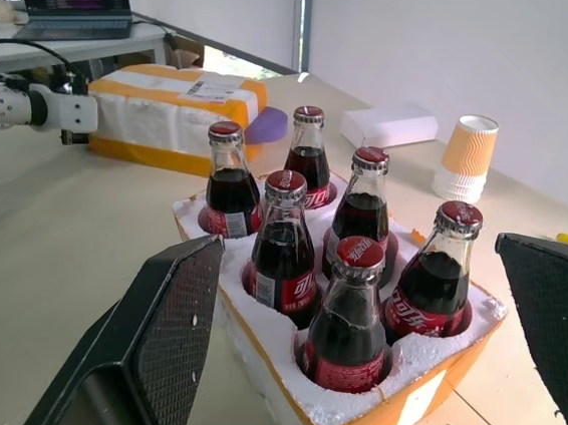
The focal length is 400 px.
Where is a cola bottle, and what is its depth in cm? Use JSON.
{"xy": [428, 301], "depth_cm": 26.2}
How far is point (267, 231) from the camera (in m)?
0.275
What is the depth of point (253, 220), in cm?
35.3
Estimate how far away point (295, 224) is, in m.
0.270
